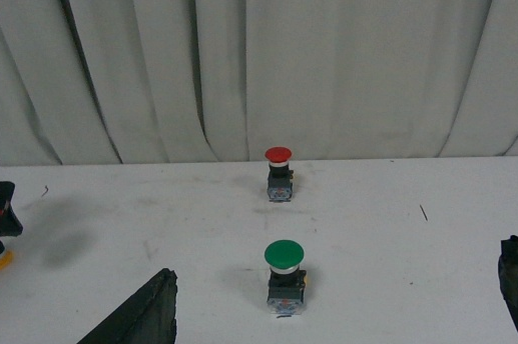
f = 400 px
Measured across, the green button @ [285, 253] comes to 3.7 cm.
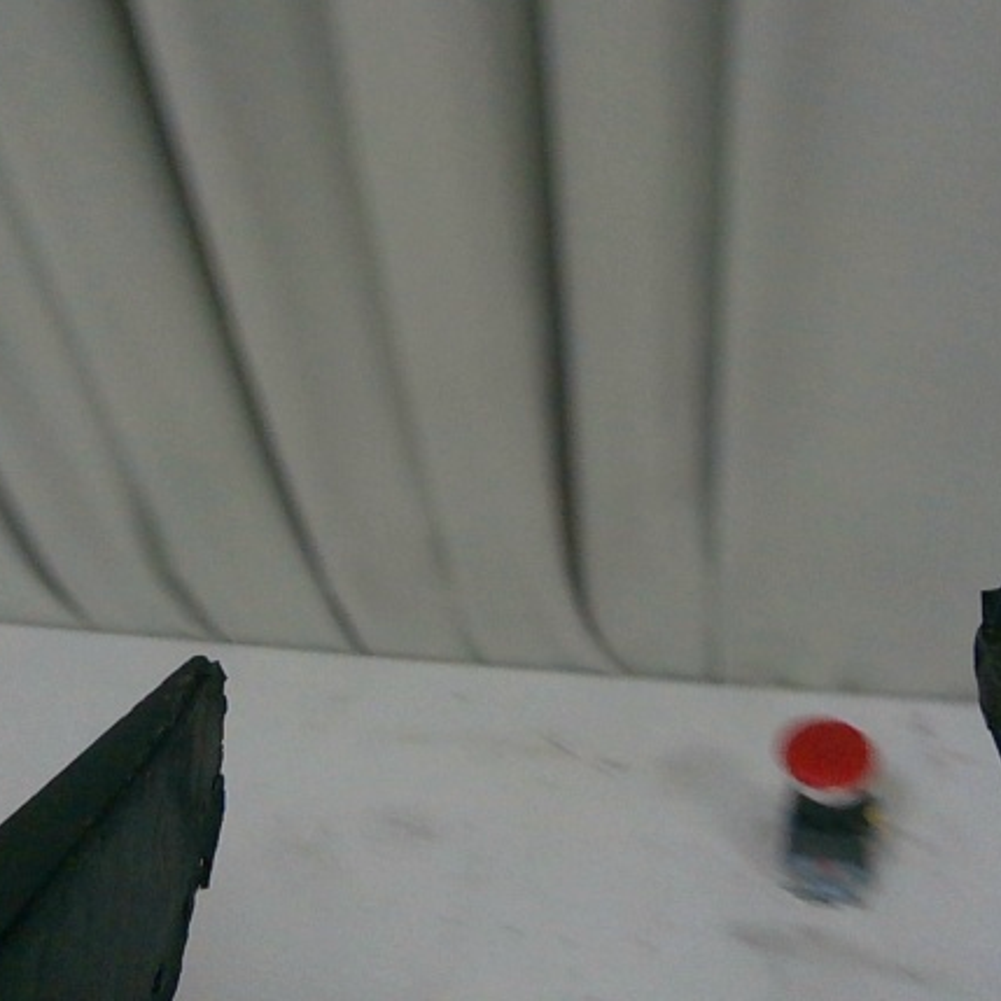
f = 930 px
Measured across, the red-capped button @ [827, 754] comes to 3.6 cm.
